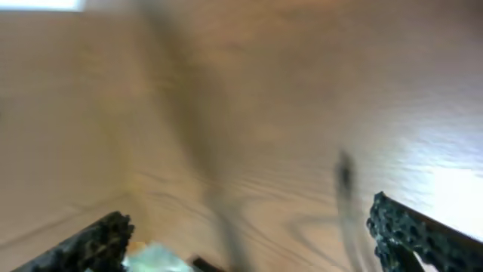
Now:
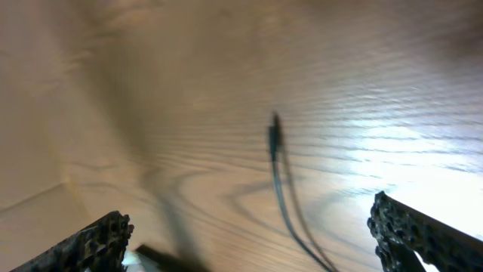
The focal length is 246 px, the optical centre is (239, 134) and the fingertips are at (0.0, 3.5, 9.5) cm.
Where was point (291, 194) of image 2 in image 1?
[359, 231]
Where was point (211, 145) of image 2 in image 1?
[276, 174]
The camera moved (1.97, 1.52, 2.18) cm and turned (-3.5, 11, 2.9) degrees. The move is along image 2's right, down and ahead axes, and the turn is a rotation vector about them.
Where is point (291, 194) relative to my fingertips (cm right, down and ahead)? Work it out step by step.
In image 1: (359, 231)
Lens distortion: small, but the shift is too small to rely on once the turn is undone
Depth by eye ≈ 21.9 cm
Right of the camera = (x - centre x) × depth / focal length = (291 - 239) × 21.9 / 246 = 4.6 cm
Down from the camera = (y - centre y) × depth / focal length = (194 - 134) × 21.9 / 246 = 5.3 cm
From the fingertips = (right, down, depth) - fingertips = (4.6, 5.3, 21.9) - (0.0, 3.5, 9.5) = (4.6, 1.8, 12.4) cm
Between the fingers? no
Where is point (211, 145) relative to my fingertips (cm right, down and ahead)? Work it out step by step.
In image 1: (276, 174)
Lens distortion: small
Corrected for the turn = (276, 174) rotated by (3.5, -11, -2.9) degrees = (230, 158)
Shift in x = 230 - 211 = 19 px
Pixels from centre = 230 - 239 = -9 px
Depth = (focal length × move right - pixels from centre × move ahead) / shift = (246 × 1.97 - (-9) × 2.18) / 19 = (484.62 - (-19.62)) / 19 = 504.24 / 19 = 26.5 cm
Right of the camera = (x - centre x) × depth / focal length = (211 - 239) × 26.5 / 246 = -3.0 cm
Down from the camera = (y - centre y) × depth / focal length = (145 - 134) × 26.5 / 246 = 1.2 cm
From the fingertips = (right, down, depth) - fingertips = (-3.0, 1.2, 26.5) - (0.0, 3.5, 9.5) = (-3.0, -2.3, 17.0) cm
Between the fingers? no
